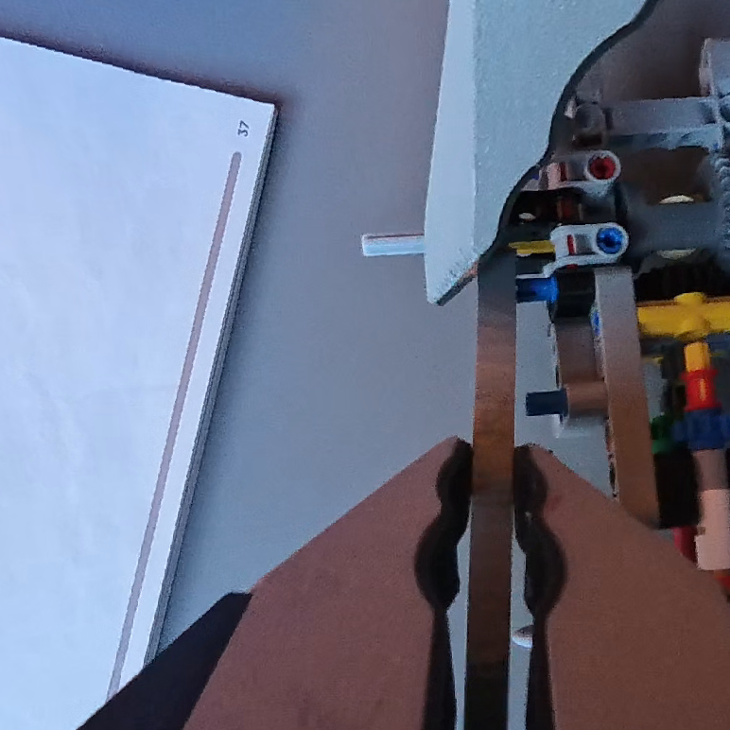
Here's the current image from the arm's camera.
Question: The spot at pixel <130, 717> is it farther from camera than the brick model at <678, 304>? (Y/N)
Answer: N

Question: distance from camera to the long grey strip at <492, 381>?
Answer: 14.8 cm

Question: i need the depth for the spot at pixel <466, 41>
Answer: 12.8 cm

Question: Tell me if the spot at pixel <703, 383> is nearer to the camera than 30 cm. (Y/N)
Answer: Y

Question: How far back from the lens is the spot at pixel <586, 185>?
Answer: 16.2 cm

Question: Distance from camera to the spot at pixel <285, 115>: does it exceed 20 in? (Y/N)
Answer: N

